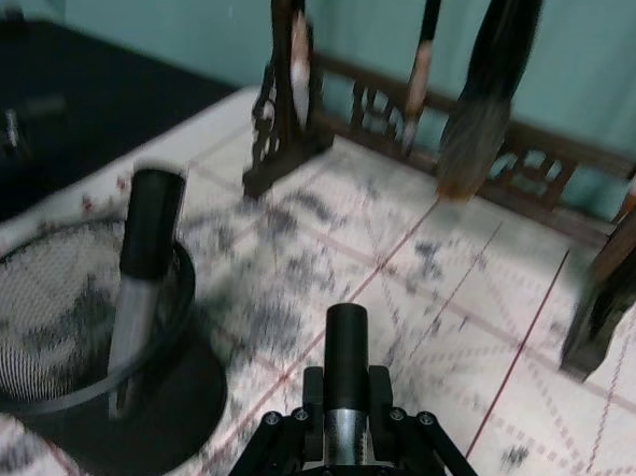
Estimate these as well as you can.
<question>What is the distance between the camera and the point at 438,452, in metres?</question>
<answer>I'd say 0.13 m.</answer>
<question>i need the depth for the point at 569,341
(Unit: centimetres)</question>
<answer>Maybe 24 cm.</answer>
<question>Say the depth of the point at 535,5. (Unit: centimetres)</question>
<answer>17 cm or so.</answer>
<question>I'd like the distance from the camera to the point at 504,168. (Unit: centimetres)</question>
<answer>Estimated at 24 cm.</answer>
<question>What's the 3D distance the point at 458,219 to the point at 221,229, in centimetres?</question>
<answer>Straight line: 18 cm.</answer>
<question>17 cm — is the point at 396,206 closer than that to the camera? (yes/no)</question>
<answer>no</answer>
